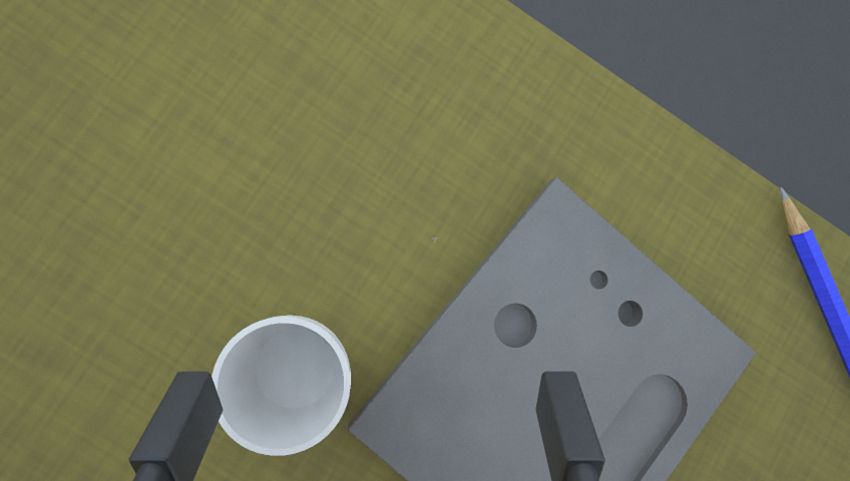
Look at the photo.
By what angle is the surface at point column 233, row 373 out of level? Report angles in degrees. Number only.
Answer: 83
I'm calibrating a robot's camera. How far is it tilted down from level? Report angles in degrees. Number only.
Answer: 82
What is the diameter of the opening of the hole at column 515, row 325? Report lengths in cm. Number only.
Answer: 1.8
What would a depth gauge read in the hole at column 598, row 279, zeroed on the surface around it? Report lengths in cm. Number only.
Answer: 0.5
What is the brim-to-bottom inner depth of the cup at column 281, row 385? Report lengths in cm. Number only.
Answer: 3.3
